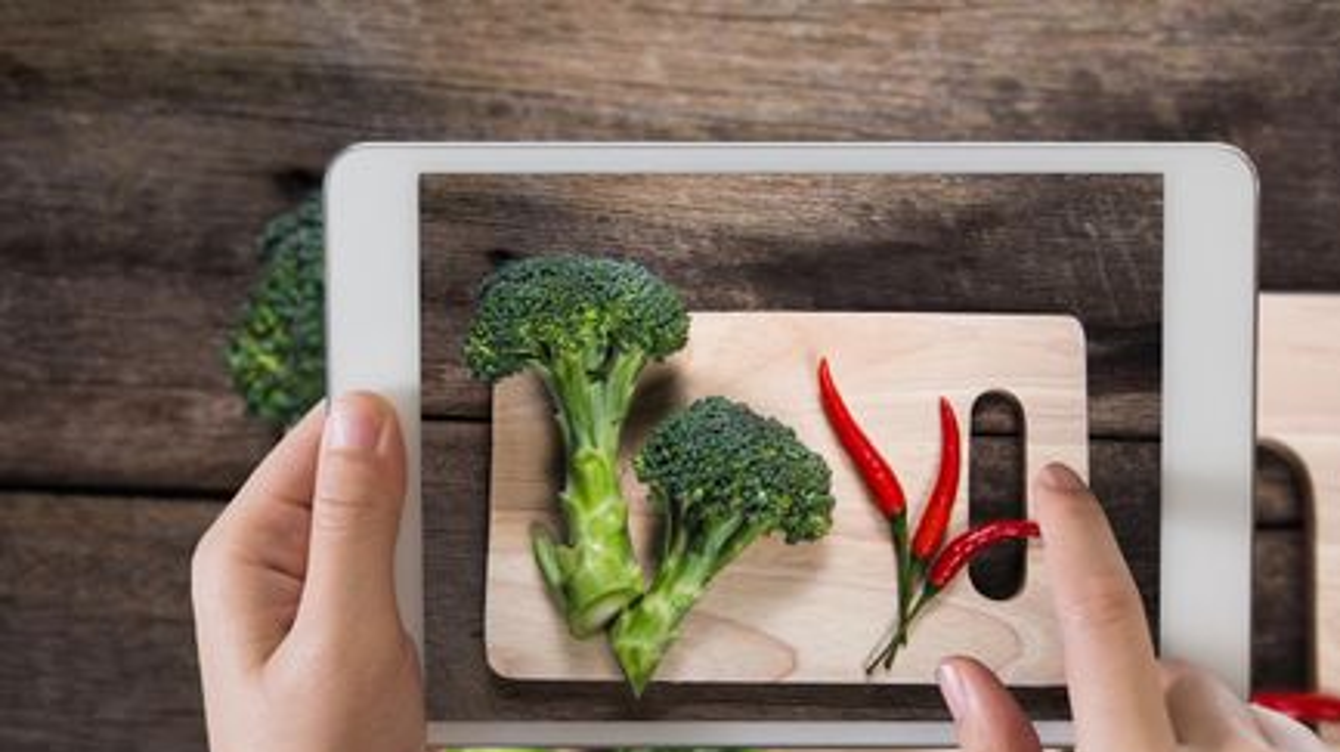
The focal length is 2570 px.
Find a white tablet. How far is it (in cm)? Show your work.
Location: (753, 329)
Endpoints: (335, 385), (1245, 394)
Size in the image = sqrt((1245 - 335)^2 + (394 - 385)^2) = 910 px
Actual size ≈ 19.7 cm
Distance from the camera = focal length * actual size / size in the image = 2570 * 19.7 / 910 = 55.6 cm
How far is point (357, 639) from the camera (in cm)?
54.4
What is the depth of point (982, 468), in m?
0.560
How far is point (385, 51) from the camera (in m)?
0.709
